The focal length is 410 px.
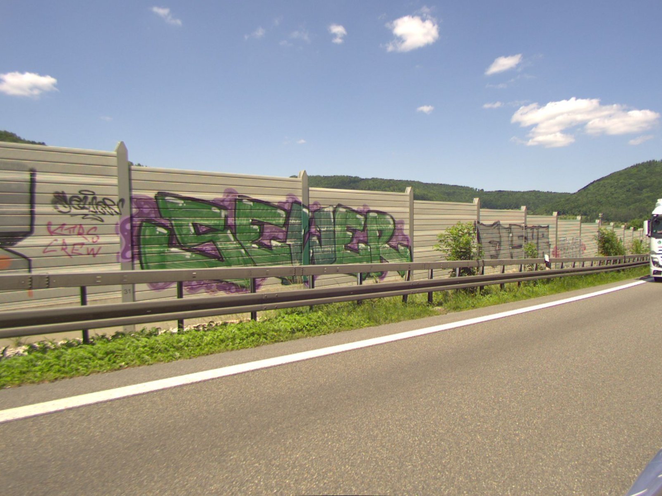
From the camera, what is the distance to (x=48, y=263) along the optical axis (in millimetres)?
6942

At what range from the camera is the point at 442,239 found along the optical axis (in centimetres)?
1302

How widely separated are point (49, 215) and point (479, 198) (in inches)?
517

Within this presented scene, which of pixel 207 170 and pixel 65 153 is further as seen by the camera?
pixel 207 170

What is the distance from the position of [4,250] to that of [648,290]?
18209 mm

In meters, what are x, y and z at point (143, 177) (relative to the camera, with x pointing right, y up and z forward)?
(-3.49, 1.26, 7.77)

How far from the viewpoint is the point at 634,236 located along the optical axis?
110ft

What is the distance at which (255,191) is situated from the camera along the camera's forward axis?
923cm

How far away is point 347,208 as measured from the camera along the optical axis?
10.9m

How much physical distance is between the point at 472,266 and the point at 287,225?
21.0 ft

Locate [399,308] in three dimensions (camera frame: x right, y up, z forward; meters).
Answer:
(1.56, -1.33, 9.29)

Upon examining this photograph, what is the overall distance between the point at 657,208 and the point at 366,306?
60.6 ft

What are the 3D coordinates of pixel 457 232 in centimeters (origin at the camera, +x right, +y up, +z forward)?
(389, 44, 1242)

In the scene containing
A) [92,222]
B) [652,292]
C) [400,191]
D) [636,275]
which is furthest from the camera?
[636,275]

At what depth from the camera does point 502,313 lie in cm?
953

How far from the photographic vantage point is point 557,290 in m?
14.1

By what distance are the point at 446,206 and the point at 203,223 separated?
8424 millimetres

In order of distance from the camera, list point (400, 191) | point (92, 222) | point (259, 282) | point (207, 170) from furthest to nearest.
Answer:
1. point (400, 191)
2. point (259, 282)
3. point (207, 170)
4. point (92, 222)

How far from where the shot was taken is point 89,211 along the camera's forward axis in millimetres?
7233

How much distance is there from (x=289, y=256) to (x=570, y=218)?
18354 millimetres

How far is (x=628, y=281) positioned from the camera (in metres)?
18.0

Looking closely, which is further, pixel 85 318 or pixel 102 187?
pixel 102 187

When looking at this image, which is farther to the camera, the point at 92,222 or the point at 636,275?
the point at 636,275
